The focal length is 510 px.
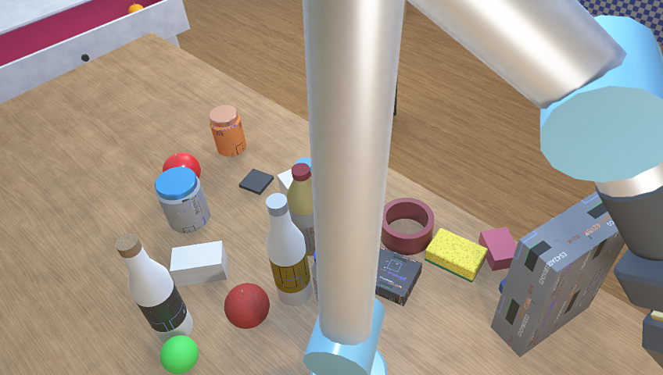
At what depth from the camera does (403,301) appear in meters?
0.843

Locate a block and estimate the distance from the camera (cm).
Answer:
(198, 263), 88.0 cm

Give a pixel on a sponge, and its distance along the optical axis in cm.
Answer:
[456, 255], 87.8 cm

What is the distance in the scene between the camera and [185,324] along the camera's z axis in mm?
823

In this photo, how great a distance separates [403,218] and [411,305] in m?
0.188

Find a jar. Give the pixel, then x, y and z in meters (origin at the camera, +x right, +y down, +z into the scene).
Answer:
(182, 199), at (-0.269, 0.022, 0.927)

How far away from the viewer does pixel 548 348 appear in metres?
0.787

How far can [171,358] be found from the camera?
0.759 m

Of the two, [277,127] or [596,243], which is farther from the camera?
[277,127]

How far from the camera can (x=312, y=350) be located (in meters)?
0.621

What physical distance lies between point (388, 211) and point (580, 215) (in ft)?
1.142

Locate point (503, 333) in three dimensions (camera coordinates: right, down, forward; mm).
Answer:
(265, 224, 789)

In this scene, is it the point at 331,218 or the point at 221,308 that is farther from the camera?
the point at 221,308

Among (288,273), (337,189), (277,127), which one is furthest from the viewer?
(277,127)

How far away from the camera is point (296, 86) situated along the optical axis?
2.907m

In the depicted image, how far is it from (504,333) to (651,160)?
0.496 m

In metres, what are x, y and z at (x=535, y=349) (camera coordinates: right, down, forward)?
(0.312, 0.249, 0.787)

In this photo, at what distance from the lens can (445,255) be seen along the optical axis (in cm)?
87.9

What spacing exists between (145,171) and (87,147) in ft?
0.605

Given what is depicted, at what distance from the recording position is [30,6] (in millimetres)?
2016

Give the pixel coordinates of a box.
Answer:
[556, 273]
